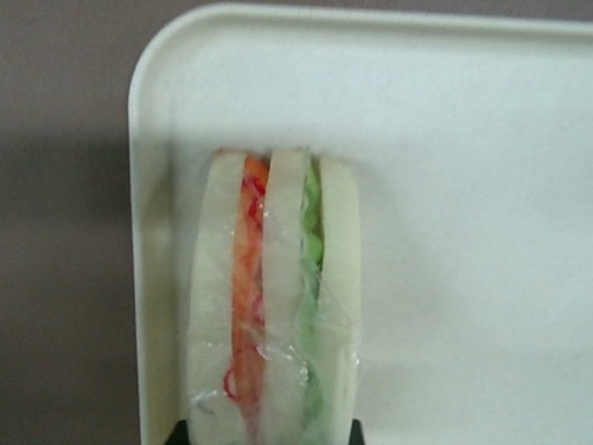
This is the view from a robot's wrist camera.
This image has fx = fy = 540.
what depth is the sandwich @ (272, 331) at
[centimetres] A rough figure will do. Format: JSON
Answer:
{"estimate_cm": 14}
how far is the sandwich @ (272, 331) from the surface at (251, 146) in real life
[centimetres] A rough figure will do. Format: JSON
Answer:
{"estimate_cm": 8}
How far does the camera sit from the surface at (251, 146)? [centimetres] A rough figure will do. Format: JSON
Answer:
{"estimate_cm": 19}
